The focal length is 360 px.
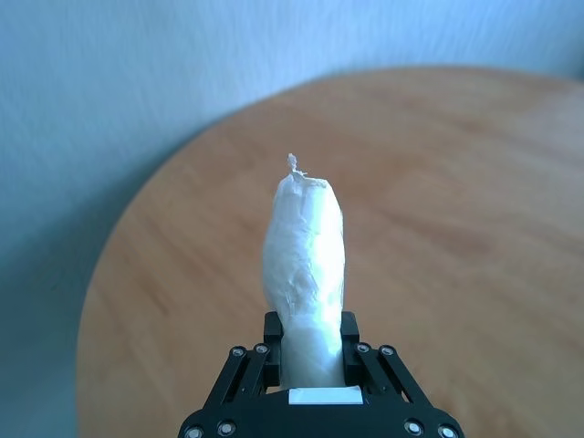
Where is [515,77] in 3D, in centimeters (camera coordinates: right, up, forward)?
(28.1, 18.0, 43.9)

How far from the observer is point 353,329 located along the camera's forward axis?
157 millimetres

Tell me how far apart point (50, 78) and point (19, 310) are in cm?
35.1

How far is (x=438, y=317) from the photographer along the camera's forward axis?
0.251 meters

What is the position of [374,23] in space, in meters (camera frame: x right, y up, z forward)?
(0.124, 0.286, 0.509)

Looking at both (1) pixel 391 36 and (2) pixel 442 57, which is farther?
(2) pixel 442 57

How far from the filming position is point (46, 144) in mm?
407

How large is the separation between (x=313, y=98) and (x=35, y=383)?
67.0 cm

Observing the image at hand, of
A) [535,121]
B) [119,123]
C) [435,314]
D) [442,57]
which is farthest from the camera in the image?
[442,57]

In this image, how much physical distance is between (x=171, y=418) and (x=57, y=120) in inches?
13.58

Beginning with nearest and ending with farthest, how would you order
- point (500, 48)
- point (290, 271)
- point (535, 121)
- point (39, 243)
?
point (290, 271), point (535, 121), point (39, 243), point (500, 48)

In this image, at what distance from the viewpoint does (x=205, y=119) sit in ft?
1.570

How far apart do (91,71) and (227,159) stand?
171 mm

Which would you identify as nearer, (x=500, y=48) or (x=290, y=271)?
(x=290, y=271)

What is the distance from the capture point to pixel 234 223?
34.4 centimetres

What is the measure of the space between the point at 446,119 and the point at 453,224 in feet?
0.529

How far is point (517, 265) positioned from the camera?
0.268 m

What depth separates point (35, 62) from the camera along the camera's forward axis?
1.169 feet

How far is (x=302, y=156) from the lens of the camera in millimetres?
399

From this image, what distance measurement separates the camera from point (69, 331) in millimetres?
591

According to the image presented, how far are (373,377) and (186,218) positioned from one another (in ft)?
0.901

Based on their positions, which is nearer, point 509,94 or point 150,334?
point 150,334

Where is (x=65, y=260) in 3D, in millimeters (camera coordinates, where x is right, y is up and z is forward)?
(-318, -54, 508)
